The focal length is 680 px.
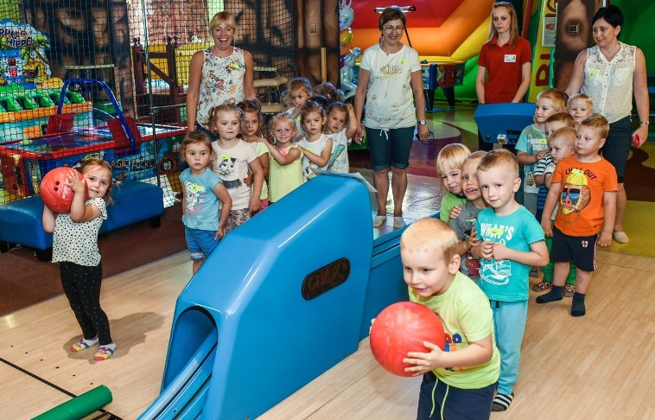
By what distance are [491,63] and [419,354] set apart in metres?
3.58

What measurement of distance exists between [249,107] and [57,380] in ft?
6.23

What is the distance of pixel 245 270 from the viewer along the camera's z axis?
8.50 ft

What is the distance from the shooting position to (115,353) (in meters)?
3.34

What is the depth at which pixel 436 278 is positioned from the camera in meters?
1.86

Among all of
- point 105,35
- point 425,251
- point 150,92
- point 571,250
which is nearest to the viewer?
point 425,251

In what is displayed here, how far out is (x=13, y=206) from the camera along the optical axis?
16.0 ft

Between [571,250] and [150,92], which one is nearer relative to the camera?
[571,250]

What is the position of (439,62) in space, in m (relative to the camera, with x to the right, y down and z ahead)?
(1.97, -2.59, 12.10)

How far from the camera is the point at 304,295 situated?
2.78 metres

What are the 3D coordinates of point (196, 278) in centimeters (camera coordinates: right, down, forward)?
(-51, 27, 267)

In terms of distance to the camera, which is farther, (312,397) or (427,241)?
(312,397)

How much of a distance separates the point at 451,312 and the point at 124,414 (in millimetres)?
1565

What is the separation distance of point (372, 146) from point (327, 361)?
224 cm

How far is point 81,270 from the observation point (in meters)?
3.17

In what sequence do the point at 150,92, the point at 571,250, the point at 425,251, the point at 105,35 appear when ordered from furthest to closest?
the point at 105,35 → the point at 150,92 → the point at 571,250 → the point at 425,251

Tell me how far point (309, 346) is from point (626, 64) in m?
2.87

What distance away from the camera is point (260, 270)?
2583 mm

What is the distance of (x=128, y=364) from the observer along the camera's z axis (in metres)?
3.22

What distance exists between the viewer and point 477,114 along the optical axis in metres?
4.53

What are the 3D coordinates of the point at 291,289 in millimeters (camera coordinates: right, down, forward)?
(-142, 318, 2712)

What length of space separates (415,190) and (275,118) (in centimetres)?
252

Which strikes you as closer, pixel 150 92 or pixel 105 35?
pixel 150 92
